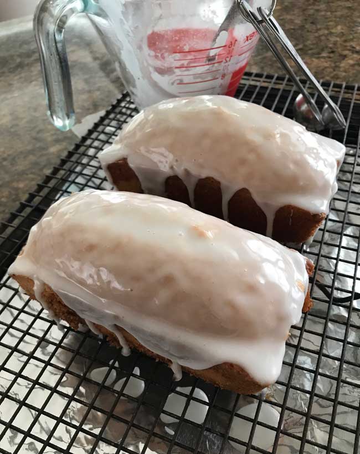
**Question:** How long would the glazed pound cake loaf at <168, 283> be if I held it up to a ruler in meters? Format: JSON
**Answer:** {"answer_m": 0.140}

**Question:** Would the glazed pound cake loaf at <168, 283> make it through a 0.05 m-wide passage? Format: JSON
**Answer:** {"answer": false}

